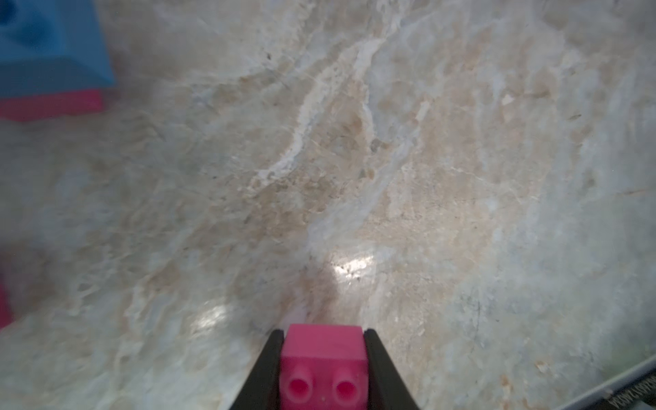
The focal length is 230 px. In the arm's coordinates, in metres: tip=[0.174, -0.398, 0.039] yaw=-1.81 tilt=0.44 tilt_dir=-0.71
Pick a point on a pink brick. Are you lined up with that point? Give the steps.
Pink brick: at (324, 366)
Going straight down, the gripper lands at: (323, 338)
Gap right in the picture ≈ -0.003 m
Gap up in the picture ≈ 0.002 m
Picture right, in the arm's axes = (cos(yaw), sin(yaw)) = (cos(-1.81), sin(-1.81)) = (-0.237, -0.972)
Picture up, in the arm's axes = (-sin(yaw), cos(yaw)) = (0.972, -0.237)
Move = gap right × picture right + gap up × picture up = -0.003 × (-0.237, -0.972) + 0.002 × (0.972, -0.237) = (0.003, 0.002) m
New position = tip + move = (0.174, -0.398) + (0.003, 0.002) = (0.177, -0.396) m
Length of the move = √(0.003² + 0.002²) = 0.004 m
Lined up (within 0.02 m)? 0.004 < 0.02, so yes
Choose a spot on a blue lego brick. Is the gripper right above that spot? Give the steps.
Blue lego brick: at (53, 53)
Going straight down, the gripper lands at: (323, 338)
Gap right in the picture ≈ -0.073 m
Gap up in the picture ≈ 0.091 m
Picture right, in the arm's axes = (cos(yaw), sin(yaw)) = (cos(-1.81), sin(-1.81)) = (-0.237, -0.972)
Picture up, in the arm's axes = (-sin(yaw), cos(yaw)) = (0.972, -0.237)
Move = gap right × picture right + gap up × picture up = -0.073 × (-0.237, -0.972) + 0.091 × (0.972, -0.237) = (0.106, 0.049) m
New position = tip + move = (0.174, -0.398) + (0.106, 0.049) = (0.280, -0.349) m
Length of the move = √(0.106² + 0.049²) = 0.117 m
Lined up (within 0.02 m)? 0.117 ≥ 0.02, so no
